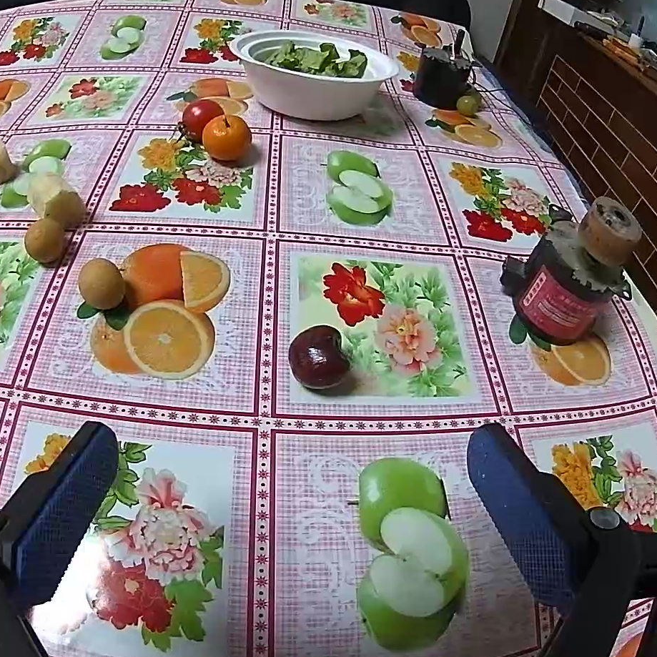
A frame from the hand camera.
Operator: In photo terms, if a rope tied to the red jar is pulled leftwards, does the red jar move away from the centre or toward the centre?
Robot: toward the centre
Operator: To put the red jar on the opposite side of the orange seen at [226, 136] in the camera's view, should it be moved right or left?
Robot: left
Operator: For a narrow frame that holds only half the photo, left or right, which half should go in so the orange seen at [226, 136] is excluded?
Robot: right
